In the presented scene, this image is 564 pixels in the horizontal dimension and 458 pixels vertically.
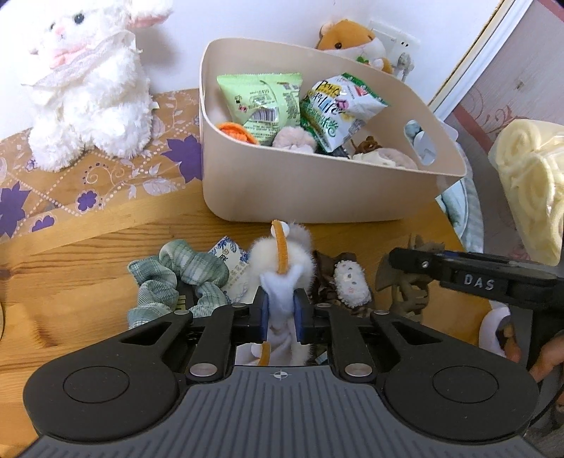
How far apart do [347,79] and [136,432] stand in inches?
13.97

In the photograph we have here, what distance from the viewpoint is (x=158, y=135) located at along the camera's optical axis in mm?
295

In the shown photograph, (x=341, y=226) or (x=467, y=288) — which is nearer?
(x=467, y=288)

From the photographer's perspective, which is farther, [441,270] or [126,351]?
[441,270]

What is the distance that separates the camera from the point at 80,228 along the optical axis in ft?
0.69

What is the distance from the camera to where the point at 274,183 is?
19.8 centimetres

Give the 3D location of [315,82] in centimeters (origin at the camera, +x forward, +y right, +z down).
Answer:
(32.3, 4.8, -20.7)

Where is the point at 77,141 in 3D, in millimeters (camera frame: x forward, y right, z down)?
(218, -231, -102)

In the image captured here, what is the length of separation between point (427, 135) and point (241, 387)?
372 millimetres

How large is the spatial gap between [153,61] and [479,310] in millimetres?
615

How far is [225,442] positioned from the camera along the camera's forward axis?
37mm

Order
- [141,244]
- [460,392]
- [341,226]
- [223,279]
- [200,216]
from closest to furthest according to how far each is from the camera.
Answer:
[460,392], [223,279], [141,244], [200,216], [341,226]

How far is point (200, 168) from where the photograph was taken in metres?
0.29

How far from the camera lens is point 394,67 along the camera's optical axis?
1.555ft

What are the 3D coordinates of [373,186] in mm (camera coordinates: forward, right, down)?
(217, 81, -39)

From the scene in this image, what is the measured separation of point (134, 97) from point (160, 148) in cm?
7.5

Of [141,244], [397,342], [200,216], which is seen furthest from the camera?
[200,216]

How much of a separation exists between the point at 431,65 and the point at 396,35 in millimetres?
199

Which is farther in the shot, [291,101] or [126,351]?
[291,101]

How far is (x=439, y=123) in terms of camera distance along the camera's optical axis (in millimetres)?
288

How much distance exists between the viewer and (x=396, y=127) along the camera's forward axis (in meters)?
0.36

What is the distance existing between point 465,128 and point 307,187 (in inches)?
28.02

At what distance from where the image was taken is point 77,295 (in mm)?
183
